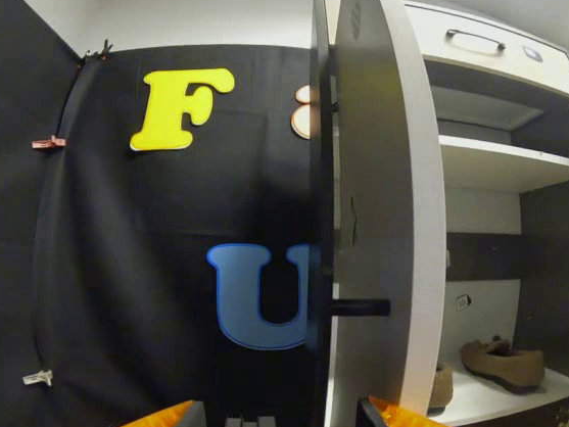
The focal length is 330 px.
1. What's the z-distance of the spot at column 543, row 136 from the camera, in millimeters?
538 mm
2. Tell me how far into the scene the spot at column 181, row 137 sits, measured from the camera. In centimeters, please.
89.8 cm
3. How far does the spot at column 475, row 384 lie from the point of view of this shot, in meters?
0.448 m
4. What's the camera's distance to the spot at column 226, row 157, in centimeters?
91.4 cm
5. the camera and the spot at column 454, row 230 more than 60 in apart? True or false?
False
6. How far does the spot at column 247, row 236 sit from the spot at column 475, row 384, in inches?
27.3 in
